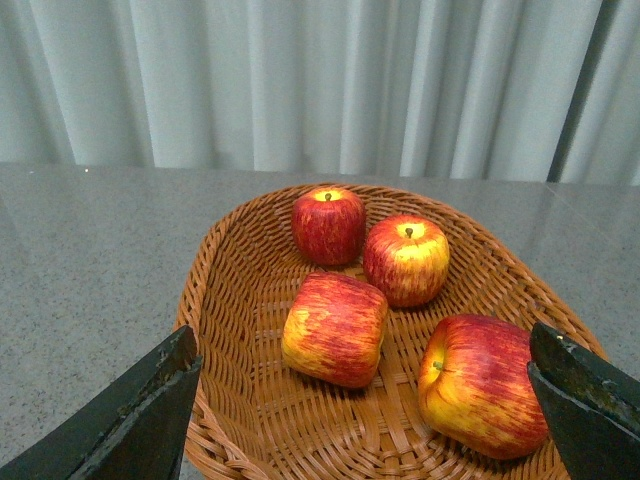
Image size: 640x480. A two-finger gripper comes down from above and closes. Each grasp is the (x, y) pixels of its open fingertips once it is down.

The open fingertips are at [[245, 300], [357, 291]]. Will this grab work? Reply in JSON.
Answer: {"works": false, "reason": "slips"}

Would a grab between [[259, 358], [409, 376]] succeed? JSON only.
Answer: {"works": false, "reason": "slips"}

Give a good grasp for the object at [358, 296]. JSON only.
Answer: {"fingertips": [[273, 319], [406, 333]]}

